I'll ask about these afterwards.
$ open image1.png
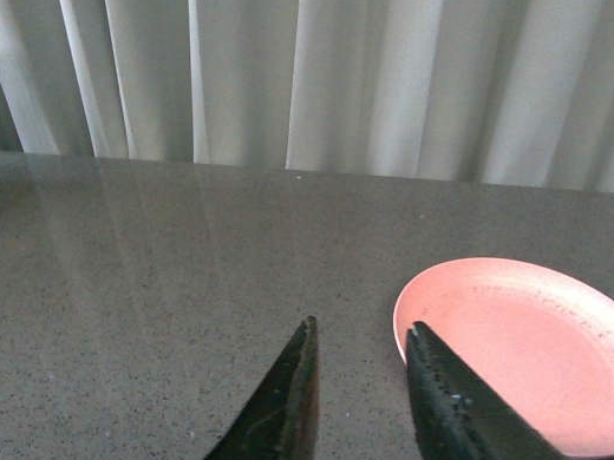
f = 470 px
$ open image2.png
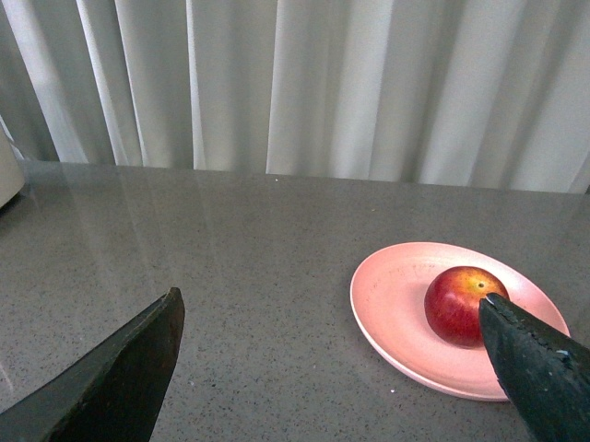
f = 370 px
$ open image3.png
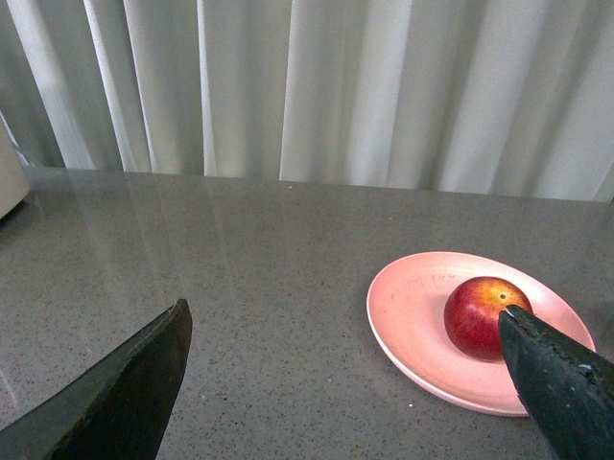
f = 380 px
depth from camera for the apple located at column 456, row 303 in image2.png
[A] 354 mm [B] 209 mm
A
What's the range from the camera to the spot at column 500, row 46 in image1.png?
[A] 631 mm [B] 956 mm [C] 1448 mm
A
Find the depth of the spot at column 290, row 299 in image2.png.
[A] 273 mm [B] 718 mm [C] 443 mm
C
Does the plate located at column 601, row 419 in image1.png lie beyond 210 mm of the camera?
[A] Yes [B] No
A
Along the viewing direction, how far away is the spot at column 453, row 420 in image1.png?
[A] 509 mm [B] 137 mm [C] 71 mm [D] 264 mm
C
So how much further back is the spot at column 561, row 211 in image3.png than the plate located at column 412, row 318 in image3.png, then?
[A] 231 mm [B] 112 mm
A
